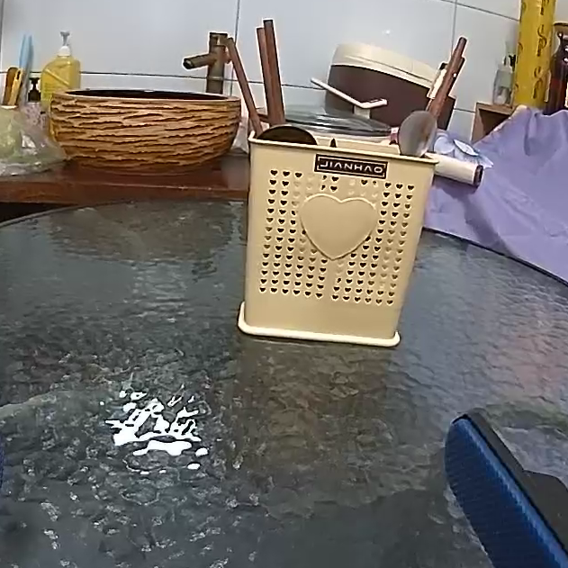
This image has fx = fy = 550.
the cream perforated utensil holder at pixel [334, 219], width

131 mm

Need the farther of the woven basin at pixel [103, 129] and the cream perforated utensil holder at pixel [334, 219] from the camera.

the woven basin

